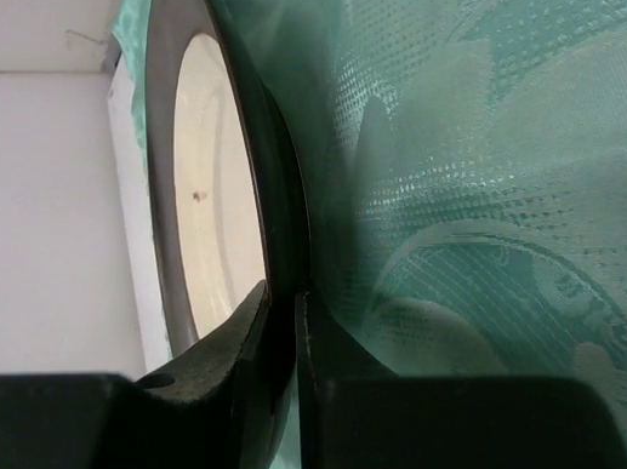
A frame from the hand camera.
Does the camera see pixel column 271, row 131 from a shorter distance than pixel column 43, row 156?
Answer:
Yep
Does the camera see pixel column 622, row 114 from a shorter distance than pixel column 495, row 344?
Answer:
Yep
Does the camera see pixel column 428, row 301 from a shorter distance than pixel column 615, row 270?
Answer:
Nope
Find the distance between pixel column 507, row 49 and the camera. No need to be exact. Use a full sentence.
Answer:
The z-distance from the camera to pixel column 507, row 49 is 9 cm.
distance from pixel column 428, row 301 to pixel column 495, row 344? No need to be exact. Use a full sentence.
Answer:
A straight line from pixel column 428, row 301 to pixel column 495, row 344 would be 2 cm long.
